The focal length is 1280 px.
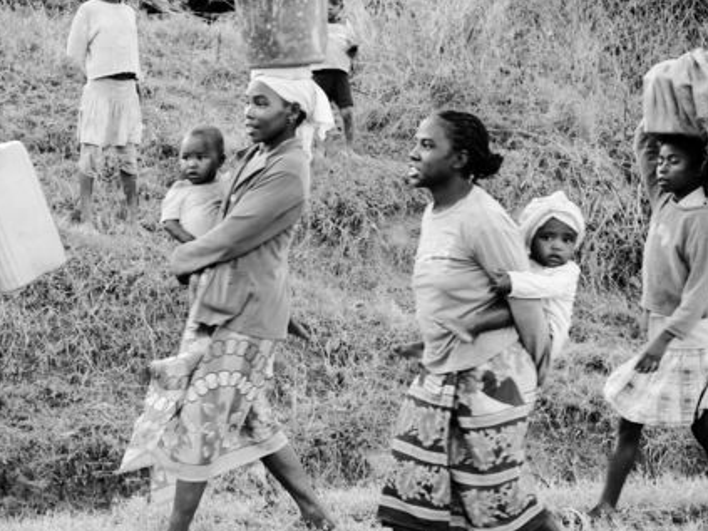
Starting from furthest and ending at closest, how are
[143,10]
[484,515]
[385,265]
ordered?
[143,10] > [385,265] > [484,515]

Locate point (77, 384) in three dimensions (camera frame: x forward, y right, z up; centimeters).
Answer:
(780, -170, -73)

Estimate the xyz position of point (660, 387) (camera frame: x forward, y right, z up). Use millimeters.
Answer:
(5465, 1283, -513)

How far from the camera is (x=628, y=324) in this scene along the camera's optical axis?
9.58 metres

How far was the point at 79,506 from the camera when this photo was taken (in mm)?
6951

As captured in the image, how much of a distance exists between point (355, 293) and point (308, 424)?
177 cm

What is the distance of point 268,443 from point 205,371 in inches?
16.5

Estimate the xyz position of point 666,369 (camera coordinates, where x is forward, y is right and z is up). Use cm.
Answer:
(547, 131, -44)

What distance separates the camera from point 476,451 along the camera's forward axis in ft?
13.5

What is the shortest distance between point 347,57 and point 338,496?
4742 millimetres

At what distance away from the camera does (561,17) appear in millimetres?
12442

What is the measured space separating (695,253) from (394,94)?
651cm

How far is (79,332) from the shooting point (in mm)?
8120

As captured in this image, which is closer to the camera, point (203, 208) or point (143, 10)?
point (203, 208)

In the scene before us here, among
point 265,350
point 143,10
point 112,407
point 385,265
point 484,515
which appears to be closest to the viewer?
point 484,515

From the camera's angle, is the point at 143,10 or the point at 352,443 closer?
the point at 352,443

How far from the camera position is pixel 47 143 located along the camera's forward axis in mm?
10275

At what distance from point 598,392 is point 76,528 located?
423 cm

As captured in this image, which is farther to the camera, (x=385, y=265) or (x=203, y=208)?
(x=385, y=265)

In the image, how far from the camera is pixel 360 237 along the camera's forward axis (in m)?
9.79

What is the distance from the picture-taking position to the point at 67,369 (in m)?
7.92

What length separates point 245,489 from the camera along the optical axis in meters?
6.88

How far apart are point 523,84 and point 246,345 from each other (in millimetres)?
7461
